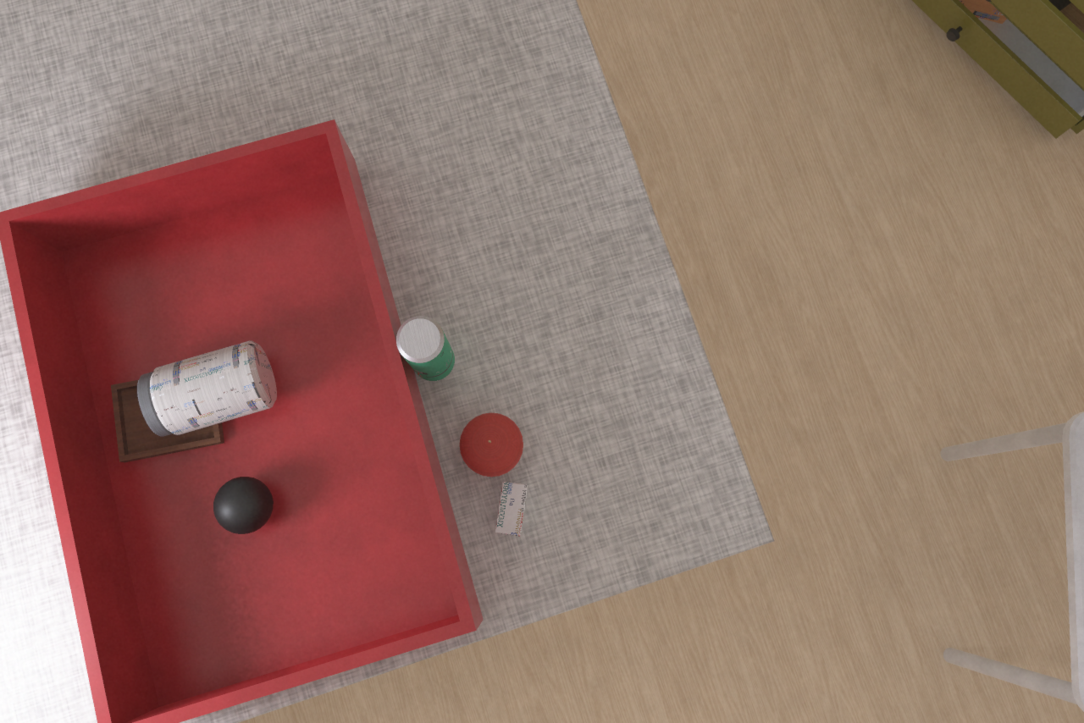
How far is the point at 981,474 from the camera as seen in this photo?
178.5 cm

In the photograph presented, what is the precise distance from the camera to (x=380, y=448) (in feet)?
3.65

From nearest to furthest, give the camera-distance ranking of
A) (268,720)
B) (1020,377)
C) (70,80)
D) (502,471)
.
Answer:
(502,471), (70,80), (268,720), (1020,377)

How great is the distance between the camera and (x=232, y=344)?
113.5 cm

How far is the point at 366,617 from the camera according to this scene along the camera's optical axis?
3.529 feet

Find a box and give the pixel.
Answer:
(511, 509)

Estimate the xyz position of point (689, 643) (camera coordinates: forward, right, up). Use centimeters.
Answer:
(172.7, 27.9, -53.4)

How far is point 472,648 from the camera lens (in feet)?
5.66

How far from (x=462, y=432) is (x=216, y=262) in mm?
388

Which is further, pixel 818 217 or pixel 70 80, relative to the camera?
pixel 818 217

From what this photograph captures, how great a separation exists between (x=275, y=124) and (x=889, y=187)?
4.194 ft

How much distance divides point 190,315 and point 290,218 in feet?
0.57

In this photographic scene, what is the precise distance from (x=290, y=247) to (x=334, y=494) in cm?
31.8

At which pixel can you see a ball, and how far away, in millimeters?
(243, 504), 1035 millimeters

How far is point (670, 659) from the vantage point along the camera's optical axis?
172.2 cm

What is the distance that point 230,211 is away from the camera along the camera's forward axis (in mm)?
1166

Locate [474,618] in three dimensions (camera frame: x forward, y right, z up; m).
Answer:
(0.981, -0.072, -0.276)

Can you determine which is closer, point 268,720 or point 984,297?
point 268,720

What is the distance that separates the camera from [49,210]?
3.427 feet
